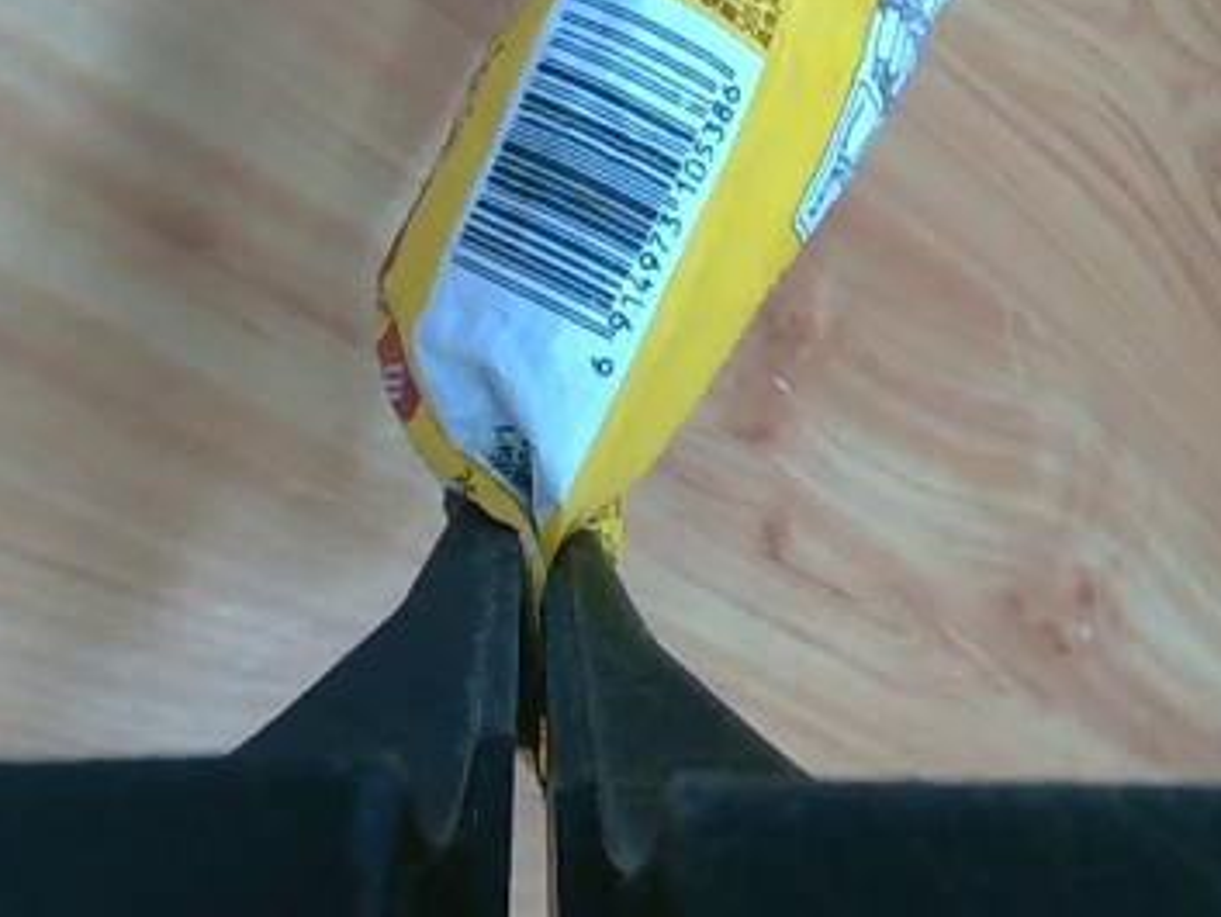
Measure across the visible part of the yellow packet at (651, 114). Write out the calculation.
True size ≈ 3.8 cm
Edges: (488, 45), (835, 193)
Size in the image = √((835 − 488)² + (193 − 45)²) = 377 px
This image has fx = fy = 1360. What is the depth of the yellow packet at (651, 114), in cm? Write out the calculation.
Depth = focal length × true size / size in the image = 1360 × 3.8 / 377 = 13.7 cm
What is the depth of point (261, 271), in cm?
19.5
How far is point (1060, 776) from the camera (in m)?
0.272
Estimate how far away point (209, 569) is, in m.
0.195
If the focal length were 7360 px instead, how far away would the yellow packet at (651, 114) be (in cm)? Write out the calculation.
Depth = focal length × true size / size in the image = 7360 × 3.8 / 377 = 74.2 cm
